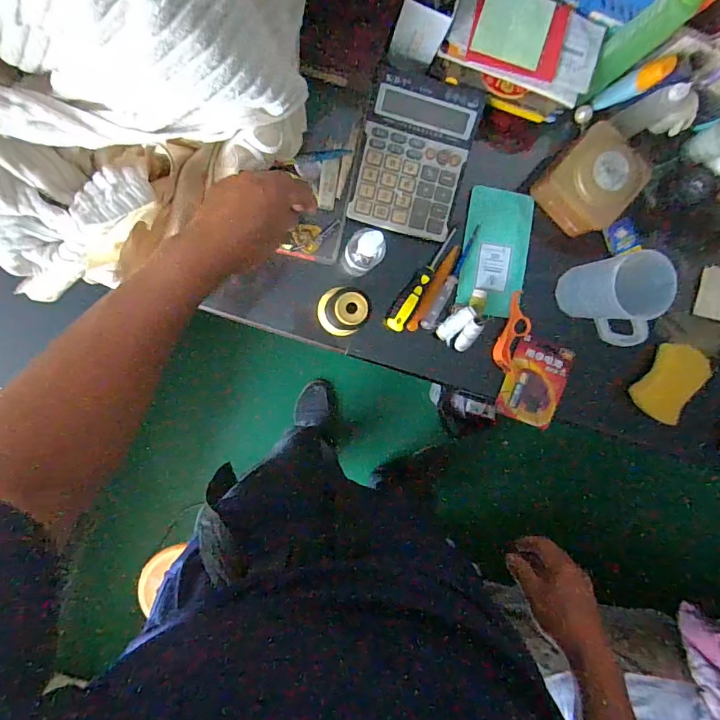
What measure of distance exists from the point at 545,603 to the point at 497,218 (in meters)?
0.47

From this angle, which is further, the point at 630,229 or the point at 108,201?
the point at 630,229

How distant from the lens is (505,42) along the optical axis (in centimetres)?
48.6

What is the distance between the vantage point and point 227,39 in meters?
0.28

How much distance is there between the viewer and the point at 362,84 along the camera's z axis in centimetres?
50.8

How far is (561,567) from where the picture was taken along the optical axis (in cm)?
51.4

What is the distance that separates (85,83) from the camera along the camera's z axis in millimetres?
325

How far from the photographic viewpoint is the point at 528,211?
581mm

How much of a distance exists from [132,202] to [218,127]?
105 millimetres

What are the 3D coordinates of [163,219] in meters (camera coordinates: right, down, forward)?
(-0.197, -0.141, 0.443)

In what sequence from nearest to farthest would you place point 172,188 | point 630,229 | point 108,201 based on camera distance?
point 108,201, point 172,188, point 630,229

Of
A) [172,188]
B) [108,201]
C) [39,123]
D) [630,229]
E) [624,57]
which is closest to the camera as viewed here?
[39,123]

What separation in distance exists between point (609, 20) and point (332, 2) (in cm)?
31.1

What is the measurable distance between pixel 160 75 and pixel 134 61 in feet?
0.05

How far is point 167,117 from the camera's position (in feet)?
1.10

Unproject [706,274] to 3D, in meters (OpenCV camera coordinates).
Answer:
(0.495, -0.122, 0.631)

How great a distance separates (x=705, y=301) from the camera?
2.112ft

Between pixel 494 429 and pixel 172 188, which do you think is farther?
pixel 494 429

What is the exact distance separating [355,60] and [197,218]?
0.828 ft

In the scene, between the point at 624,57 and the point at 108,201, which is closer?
the point at 108,201

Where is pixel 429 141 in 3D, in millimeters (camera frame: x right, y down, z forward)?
(85, -267, 540)

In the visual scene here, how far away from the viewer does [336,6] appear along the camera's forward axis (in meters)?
0.47

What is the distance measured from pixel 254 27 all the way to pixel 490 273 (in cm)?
38.7
